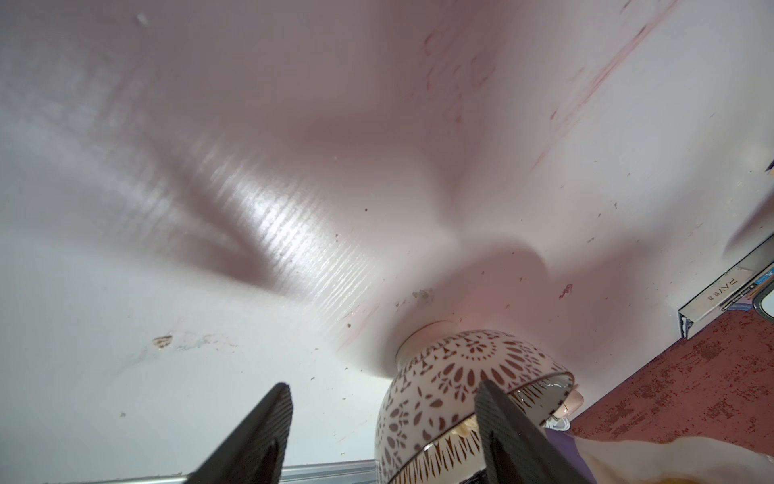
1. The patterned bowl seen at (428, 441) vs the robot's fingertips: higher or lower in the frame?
lower
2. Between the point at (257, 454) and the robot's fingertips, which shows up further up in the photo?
the robot's fingertips
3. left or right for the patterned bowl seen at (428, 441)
right
